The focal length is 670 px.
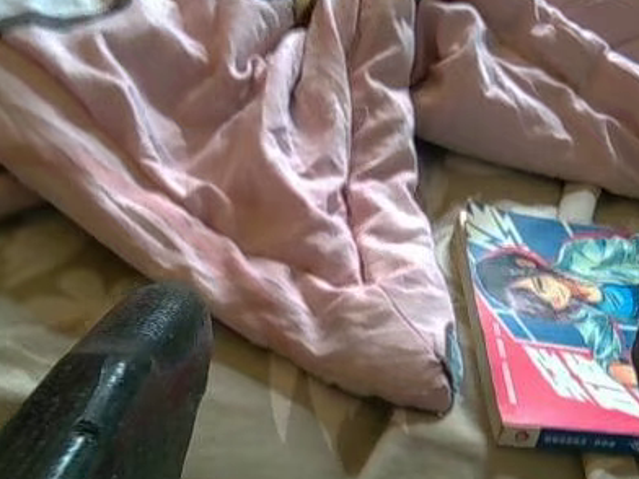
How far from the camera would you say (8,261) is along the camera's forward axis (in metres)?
0.31

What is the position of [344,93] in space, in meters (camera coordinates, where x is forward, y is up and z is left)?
(0.370, 0.080, -0.016)

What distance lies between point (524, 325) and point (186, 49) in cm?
22.6

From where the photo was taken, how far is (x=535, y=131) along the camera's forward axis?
0.41 m

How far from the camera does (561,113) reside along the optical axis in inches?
16.46

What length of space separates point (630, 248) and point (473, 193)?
10.1 centimetres

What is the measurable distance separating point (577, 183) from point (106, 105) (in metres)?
0.29

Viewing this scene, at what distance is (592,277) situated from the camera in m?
0.34

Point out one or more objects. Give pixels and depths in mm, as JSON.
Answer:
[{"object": "book", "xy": [618, 321], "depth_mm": 316}]

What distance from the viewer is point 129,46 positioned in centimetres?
34.5

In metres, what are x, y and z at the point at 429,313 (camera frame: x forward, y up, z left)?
(0.292, -0.034, -0.051)

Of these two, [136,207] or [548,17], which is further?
[548,17]

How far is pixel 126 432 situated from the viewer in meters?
0.07

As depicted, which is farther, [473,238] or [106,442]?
[473,238]

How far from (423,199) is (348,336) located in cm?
15.4

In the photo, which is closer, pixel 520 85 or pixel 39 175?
pixel 39 175

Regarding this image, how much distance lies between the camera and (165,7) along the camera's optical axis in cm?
37.9

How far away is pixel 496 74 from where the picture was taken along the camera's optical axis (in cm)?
41.0
